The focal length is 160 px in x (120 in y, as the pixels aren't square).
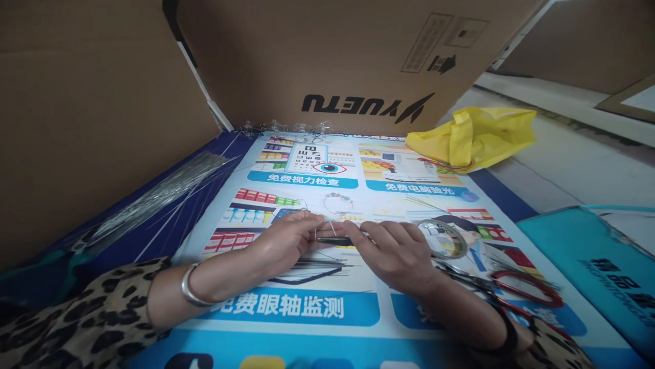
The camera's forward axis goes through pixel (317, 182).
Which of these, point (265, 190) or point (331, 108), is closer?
point (265, 190)

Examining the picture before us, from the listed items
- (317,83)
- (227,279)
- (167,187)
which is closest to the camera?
(227,279)

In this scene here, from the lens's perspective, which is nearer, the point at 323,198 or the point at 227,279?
the point at 227,279

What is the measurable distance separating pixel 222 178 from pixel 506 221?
23.60 inches

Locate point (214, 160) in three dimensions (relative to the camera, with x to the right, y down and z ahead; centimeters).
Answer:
(-24.8, -7.1, 39.0)

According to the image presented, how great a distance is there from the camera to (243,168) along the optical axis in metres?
0.379

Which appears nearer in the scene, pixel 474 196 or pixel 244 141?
pixel 474 196

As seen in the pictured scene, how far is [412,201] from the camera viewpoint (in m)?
0.347

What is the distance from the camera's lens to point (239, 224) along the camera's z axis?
0.276 meters

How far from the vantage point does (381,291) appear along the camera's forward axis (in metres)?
0.220

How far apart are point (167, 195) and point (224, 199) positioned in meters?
0.103

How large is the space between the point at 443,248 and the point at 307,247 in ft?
0.767

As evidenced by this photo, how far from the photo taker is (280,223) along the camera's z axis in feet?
0.673

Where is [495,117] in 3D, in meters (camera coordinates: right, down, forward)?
(0.424, -0.208, 0.385)

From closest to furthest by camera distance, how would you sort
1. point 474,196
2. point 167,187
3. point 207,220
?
point 207,220 < point 167,187 < point 474,196

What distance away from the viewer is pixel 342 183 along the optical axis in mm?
370

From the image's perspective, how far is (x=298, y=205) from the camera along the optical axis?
0.314 m

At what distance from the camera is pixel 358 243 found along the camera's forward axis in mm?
194

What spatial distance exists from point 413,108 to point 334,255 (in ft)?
1.788

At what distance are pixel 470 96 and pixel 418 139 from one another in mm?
245

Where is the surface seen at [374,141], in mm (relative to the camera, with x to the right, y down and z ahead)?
(185, -177, 526)

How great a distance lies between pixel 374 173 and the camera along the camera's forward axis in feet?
1.332

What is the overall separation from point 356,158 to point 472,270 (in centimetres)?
36.0
